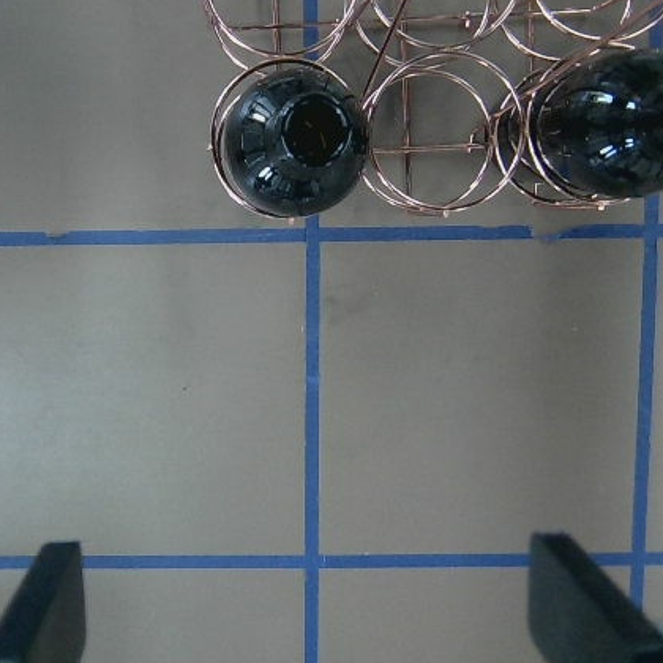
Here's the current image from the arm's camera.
If the end effector should aim straight at the bottle at (627, 125), what in-plane move is needed in cm?
16.1 centimeters to the right, then 11.5 centimeters up
From the tips of the fingers, how far forward along the approach axis is the bottle at (627, 125) in cm?
~18.3 centimeters
